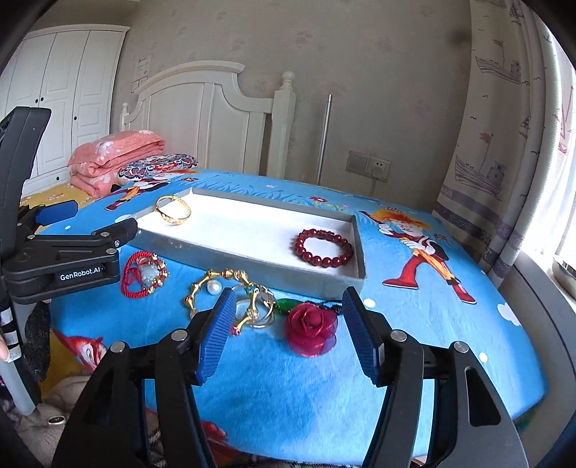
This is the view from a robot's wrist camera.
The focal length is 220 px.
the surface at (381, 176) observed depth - 81.6 cm
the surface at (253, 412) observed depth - 10.4 cm
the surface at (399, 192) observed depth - 80.9 cm
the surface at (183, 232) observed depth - 28.1 cm
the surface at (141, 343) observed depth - 12.8 cm
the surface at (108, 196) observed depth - 37.5 cm
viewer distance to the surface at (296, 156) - 92.4 cm
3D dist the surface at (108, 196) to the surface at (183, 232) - 29.5 cm
